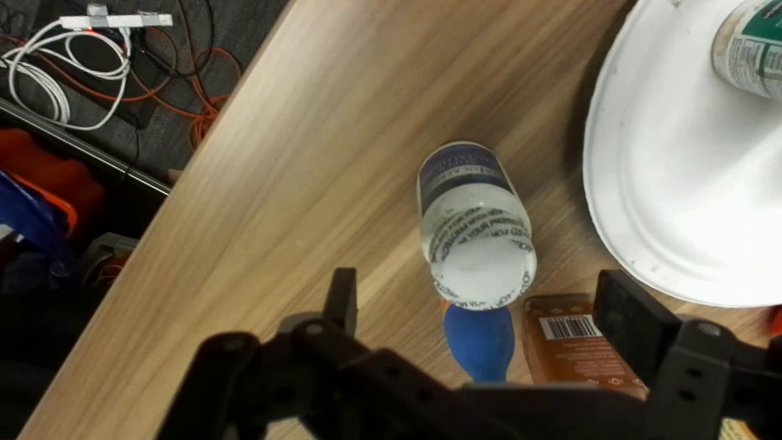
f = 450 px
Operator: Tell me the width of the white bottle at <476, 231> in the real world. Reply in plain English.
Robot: Looks like 4.3 cm.
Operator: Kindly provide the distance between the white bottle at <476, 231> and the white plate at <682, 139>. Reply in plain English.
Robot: 13.6 cm or so.
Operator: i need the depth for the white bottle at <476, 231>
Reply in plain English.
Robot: The white bottle at <476, 231> sits about 16.2 cm away.
